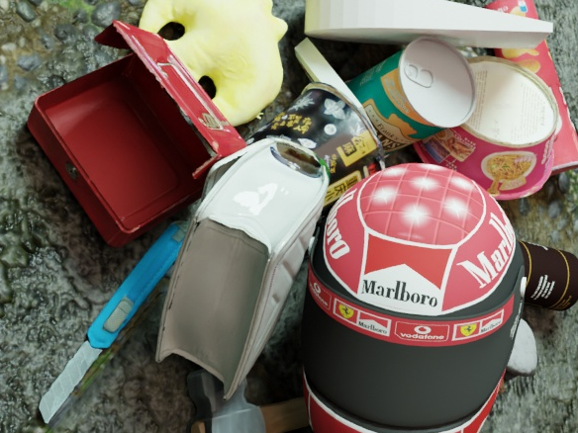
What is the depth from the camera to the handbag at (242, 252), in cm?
79.6
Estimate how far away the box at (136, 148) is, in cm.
83.8
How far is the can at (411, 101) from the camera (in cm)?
99.5
